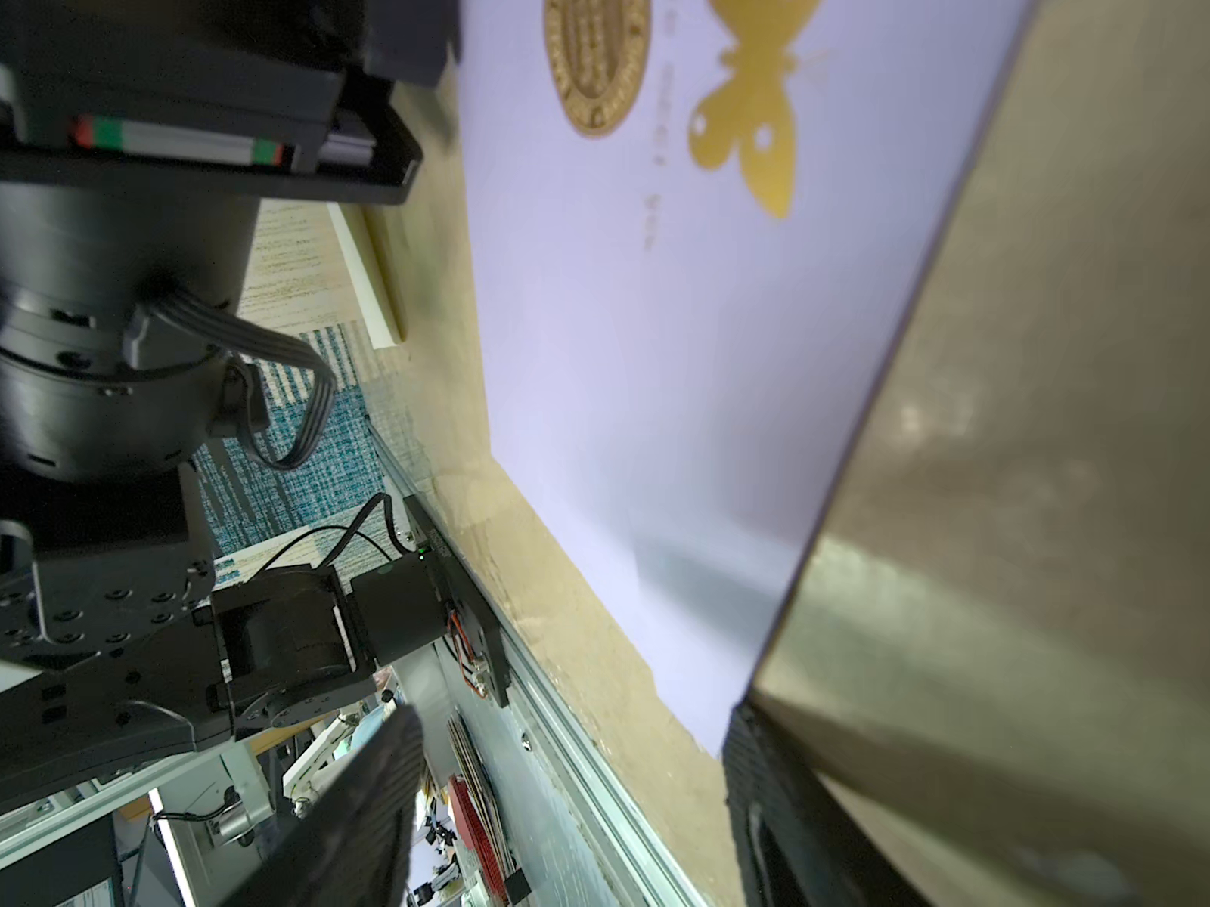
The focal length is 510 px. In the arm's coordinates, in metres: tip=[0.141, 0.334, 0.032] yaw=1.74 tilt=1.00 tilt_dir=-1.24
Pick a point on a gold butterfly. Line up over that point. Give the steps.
Gold butterfly: pixel (745, 115)
Where the gripper would land: (691, 663)
Error right in the picture ≈ -0.005 m, ignoring height (the point only appears right of the landing spot because of the viewpoint)
Error up in the picture ≈ 0.092 m
Picture right, in the arm's axes = (cos(yaw), sin(yaw)) = (cos(1.74), sin(1.74)) = (-0.168, 0.986)
Picture up, in the arm's axes = (-sin(yaw), cos(yaw)) = (-0.986, -0.168)
Move = error right × picture right + error up × picture up = -0.005 × (-0.168, 0.986) + 0.092 × (-0.986, -0.168) = (-0.090, -0.020) m
New position = tip + move = (0.141, 0.334) + (-0.090, -0.020) = (0.051, 0.314) m
Distance to move = √((-0.090)² + (-0.020)²) = 0.092 m
Lined up before moving (within 0.02 m)? 0.092 ≥ 0.02, so no
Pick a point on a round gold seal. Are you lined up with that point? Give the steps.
Round gold seal: pixel (598, 32)
Where the gripper would land: (691, 663)
Error right in the picture ≈ -0.034 m
Error up in the picture ≈ 0.100 m
Picture right, in the arm's axes = (cos(yaw), sin(yaw)) = (cos(1.74), sin(1.74)) = (-0.168, 0.986)
Picture up, in the arm's axes = (-sin(yaw), cos(yaw)) = (-0.986, -0.168)
Move = error right × picture right + error up × picture up = -0.034 × (-0.168, 0.986) + 0.100 × (-0.986, -0.168) = (-0.093, -0.050) m
New position = tip + move = (0.141, 0.334) + (-0.093, -0.050) = (0.048, 0.284) m
Distance to move = √((-0.093)² + (-0.050)²) = 0.106 m
Lined up (within 0.02 m)? 0.106 ≥ 0.02, so no
